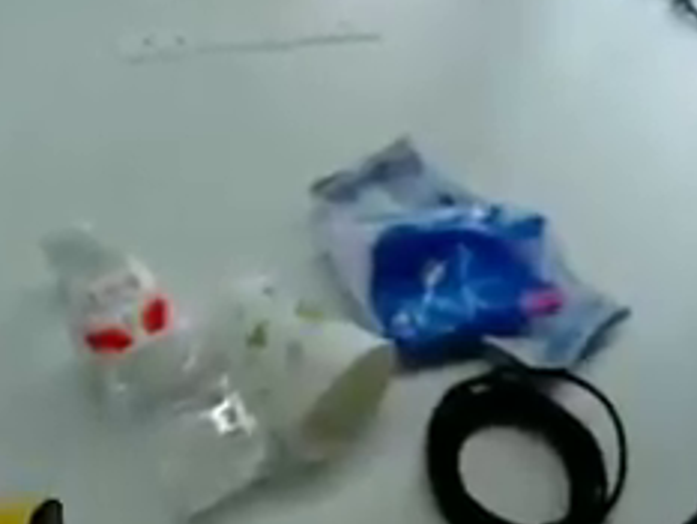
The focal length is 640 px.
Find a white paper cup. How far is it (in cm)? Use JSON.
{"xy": [309, 372], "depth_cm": 27.8}
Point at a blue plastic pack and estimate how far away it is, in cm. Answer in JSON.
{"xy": [450, 267], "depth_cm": 39.0}
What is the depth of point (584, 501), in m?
0.301
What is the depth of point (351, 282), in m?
0.394
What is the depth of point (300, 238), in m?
0.430
